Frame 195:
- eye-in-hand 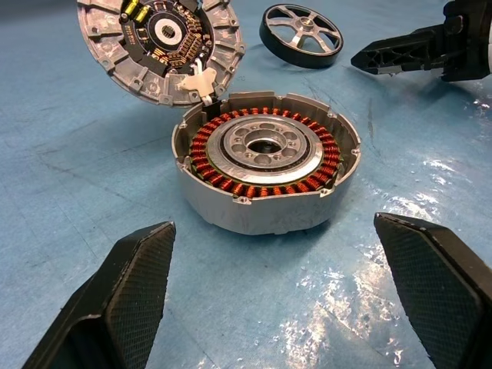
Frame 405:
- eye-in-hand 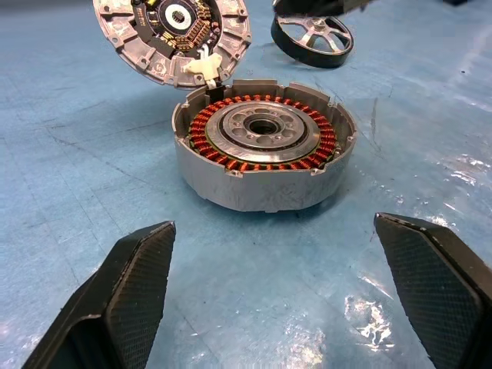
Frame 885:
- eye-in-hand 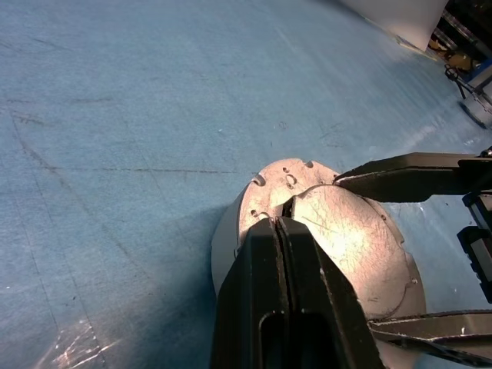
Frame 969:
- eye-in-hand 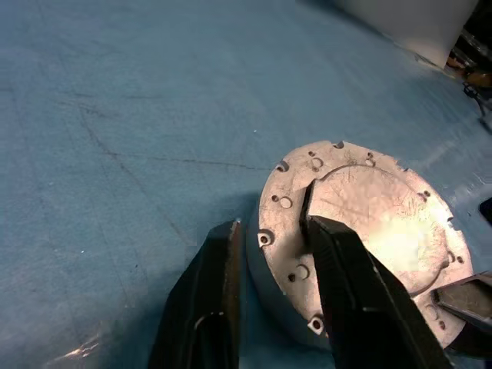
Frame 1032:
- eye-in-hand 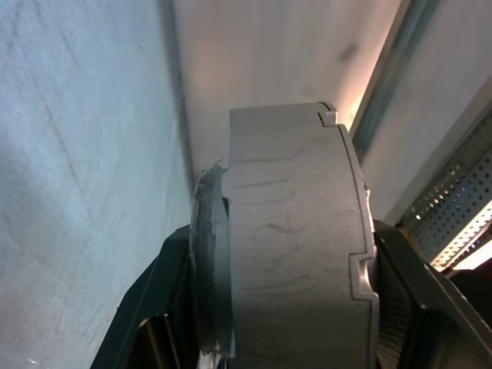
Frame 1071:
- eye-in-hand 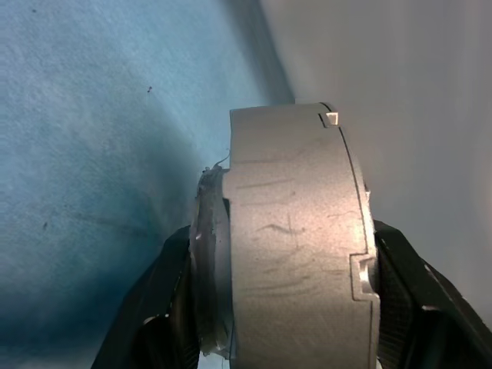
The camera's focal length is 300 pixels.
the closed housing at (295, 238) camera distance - 6.5 cm
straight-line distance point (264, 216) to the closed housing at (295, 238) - 0.8 cm
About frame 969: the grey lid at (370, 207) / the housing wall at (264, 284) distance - 5.5 cm
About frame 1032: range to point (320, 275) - 6.5 cm
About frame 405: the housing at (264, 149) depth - 14.3 cm
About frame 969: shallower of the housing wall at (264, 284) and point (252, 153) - the housing wall at (264, 284)
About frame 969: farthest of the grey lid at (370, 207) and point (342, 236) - the grey lid at (370, 207)
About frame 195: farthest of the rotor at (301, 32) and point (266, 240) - the rotor at (301, 32)
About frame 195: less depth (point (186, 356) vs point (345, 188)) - point (186, 356)
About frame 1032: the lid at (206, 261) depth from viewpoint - 7.3 cm
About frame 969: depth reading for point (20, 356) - 8.3 cm
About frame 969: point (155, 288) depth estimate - 11.2 cm
